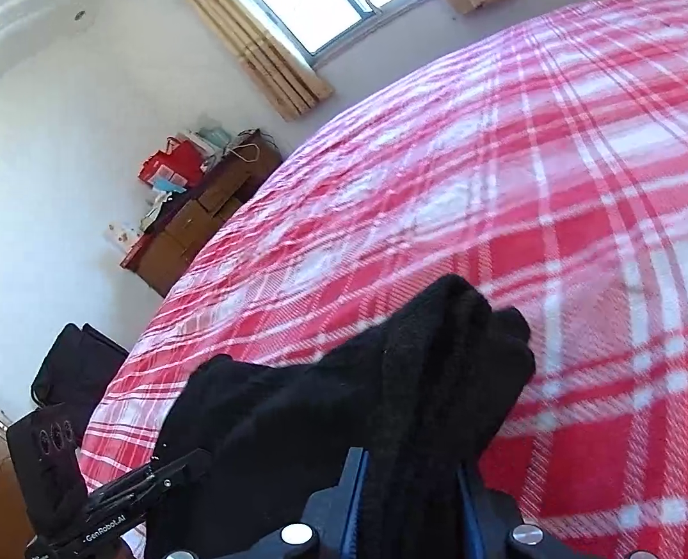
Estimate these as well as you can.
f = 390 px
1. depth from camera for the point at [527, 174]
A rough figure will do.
26cm.
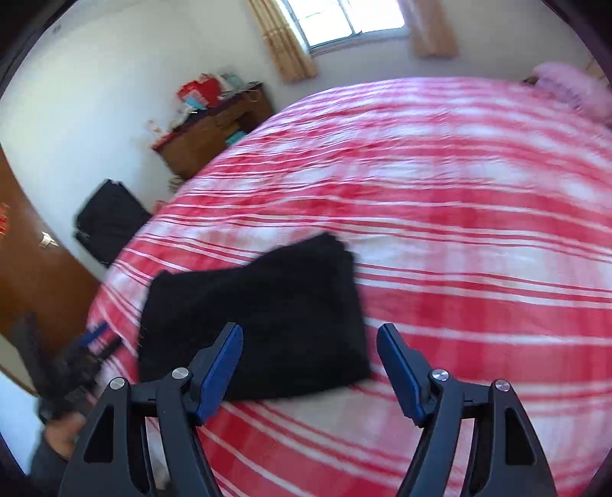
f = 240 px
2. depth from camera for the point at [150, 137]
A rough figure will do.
154cm.
